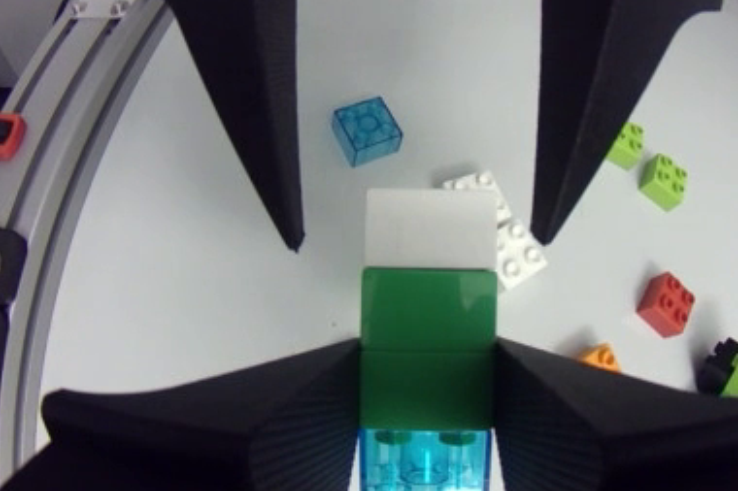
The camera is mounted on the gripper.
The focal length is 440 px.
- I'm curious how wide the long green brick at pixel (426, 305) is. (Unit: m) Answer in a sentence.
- The true width of the long green brick at pixel (426, 305) is 0.018 meters.
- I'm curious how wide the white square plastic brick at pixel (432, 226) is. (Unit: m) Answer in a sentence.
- The true width of the white square plastic brick at pixel (432, 226) is 0.018 meters.
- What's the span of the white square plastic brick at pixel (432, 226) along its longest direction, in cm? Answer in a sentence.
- The longest measurement of the white square plastic brick at pixel (432, 226) is around 3.0 centimeters.
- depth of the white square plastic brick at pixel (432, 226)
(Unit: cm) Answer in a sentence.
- Relative to the camera, the white square plastic brick at pixel (432, 226) sits at a depth of 10.3 centimeters.
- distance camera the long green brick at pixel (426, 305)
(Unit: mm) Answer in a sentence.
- In camera coordinates, the long green brick at pixel (426, 305) has a depth of 100 millimeters.
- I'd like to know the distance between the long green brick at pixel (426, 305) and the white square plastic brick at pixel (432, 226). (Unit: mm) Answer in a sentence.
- The estimated distance from the white square plastic brick at pixel (432, 226) to the long green brick at pixel (426, 305) is 19 millimeters.
